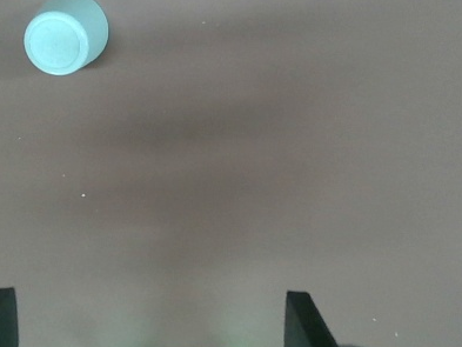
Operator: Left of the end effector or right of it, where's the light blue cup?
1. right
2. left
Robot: 2.
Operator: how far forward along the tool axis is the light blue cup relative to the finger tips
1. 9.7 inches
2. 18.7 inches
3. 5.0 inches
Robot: 1.
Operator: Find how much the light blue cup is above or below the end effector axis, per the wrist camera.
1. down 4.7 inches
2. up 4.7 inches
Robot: 2.
